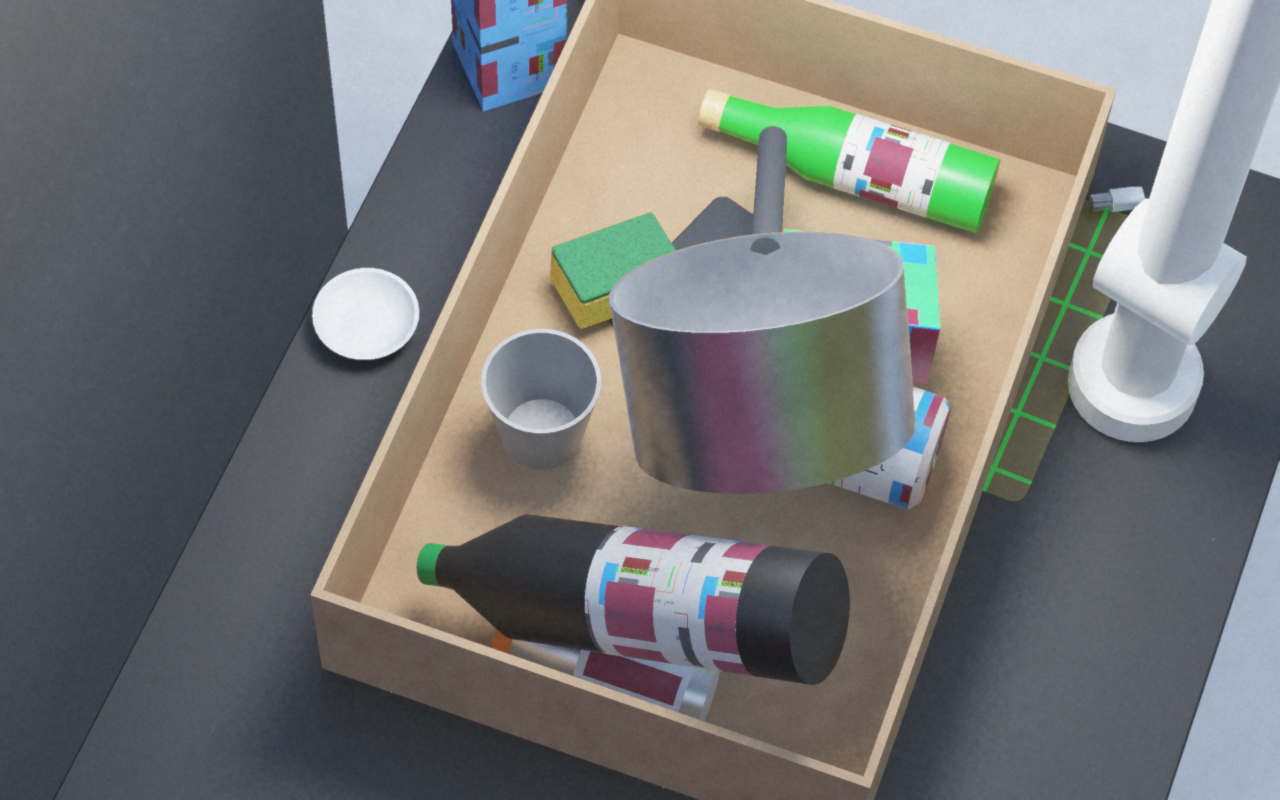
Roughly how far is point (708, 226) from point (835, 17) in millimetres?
186

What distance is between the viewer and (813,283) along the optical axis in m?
2.21

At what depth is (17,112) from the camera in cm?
219.9

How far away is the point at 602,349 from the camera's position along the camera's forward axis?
2.37 m

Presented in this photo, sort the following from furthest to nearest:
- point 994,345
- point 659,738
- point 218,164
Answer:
point 218,164
point 994,345
point 659,738

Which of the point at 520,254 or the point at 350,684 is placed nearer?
the point at 350,684

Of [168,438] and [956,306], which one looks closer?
[956,306]

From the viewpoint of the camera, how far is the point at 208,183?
2654 millimetres

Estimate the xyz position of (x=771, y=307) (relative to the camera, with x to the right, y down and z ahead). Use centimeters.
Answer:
(9.3, -6.6, 222.8)

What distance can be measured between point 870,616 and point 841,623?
0.544ft

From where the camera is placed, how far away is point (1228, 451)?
7.689ft

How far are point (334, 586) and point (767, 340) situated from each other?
14.35 inches

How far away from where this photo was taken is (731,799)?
2.18 meters

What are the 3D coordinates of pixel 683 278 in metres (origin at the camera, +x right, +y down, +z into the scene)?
(0.031, -0.085, 2.206)

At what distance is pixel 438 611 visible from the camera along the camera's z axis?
226.1 cm

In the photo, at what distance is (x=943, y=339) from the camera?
2382 millimetres

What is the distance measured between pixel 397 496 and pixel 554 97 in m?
0.33
